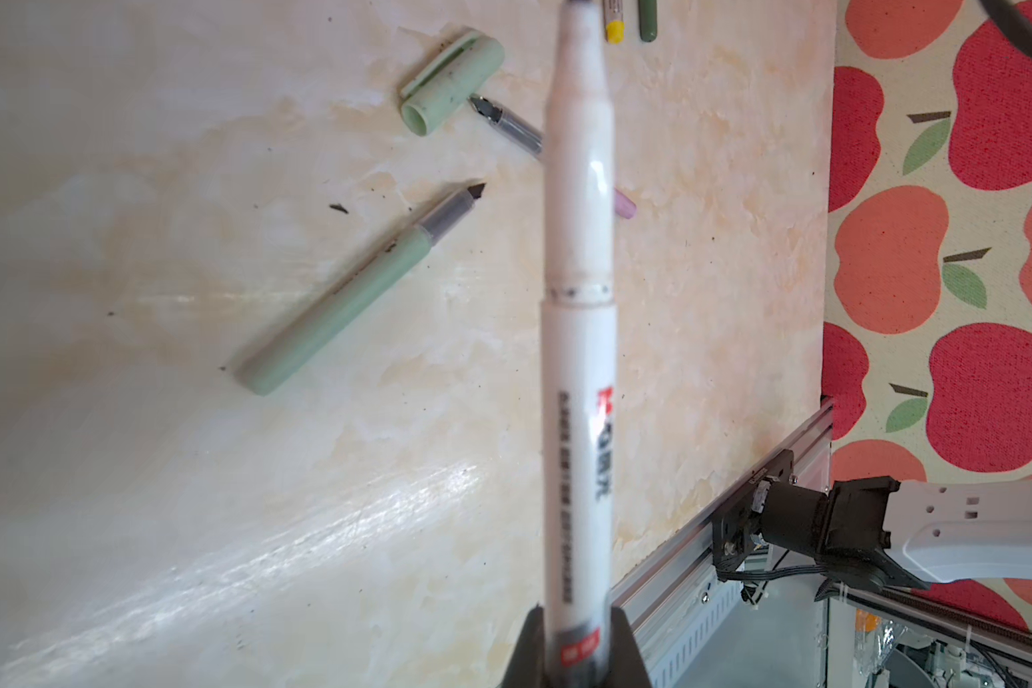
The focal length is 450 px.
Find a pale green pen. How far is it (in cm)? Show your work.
Position in the image: (345, 302)
Edge pixels: (247, 387), (481, 183)
Span in the image = sqrt((481 - 247)^2 + (387 - 183)^2) = 310 px
Actual span: about 12.2 cm
Distance = focal length * actual span / span in the image = 450 * 12.2 / 310 = 17.7 cm
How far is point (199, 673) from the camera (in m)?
0.147
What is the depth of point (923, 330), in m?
0.618
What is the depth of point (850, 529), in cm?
40.1
